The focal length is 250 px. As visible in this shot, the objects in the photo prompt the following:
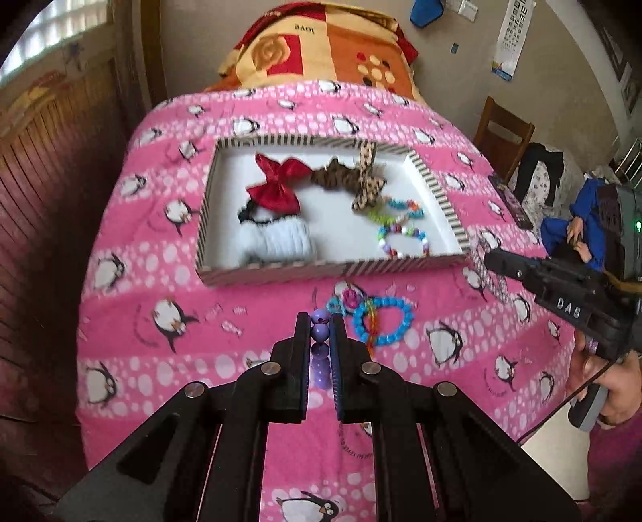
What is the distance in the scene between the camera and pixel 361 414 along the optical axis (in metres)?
0.064

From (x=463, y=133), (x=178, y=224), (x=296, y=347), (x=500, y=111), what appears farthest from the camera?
(x=463, y=133)

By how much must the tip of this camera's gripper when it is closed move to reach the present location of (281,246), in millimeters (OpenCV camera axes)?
(-35, -51, 102)

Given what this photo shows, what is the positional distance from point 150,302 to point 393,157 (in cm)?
43.1

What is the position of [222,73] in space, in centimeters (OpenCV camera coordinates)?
(-28.5, -56.8, 53.9)

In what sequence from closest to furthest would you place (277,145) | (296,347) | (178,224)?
(296,347) < (178,224) < (277,145)

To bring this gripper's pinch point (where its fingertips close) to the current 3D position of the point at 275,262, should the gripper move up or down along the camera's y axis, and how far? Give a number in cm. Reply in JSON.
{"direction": "up", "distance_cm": 3.6}

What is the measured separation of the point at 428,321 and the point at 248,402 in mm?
249

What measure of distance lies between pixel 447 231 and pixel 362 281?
0.162 metres

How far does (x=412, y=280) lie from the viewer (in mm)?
285

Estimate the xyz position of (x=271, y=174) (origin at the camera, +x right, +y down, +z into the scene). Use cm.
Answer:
(-6.1, -11.4, 30.3)

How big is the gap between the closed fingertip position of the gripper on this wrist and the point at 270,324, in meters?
0.114

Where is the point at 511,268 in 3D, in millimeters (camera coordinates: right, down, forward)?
(162, 5, 161)

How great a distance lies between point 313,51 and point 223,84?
0.250m

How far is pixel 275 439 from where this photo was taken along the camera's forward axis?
175 millimetres

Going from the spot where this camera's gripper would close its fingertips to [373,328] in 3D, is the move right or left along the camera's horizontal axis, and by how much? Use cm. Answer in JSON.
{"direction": "right", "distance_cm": 5.6}

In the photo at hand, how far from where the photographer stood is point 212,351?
207mm

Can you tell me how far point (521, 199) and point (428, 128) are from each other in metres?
1.139

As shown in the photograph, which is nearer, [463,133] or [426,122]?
[426,122]

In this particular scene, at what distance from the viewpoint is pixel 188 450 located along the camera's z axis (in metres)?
0.040

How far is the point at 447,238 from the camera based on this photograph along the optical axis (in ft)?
1.065

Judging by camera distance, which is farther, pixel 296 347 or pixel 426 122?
pixel 426 122

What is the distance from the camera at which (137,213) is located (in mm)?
260

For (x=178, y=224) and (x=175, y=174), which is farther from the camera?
(x=175, y=174)

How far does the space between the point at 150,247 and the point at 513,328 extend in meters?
0.500

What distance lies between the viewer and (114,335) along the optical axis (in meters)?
0.187

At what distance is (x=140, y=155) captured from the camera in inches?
12.19
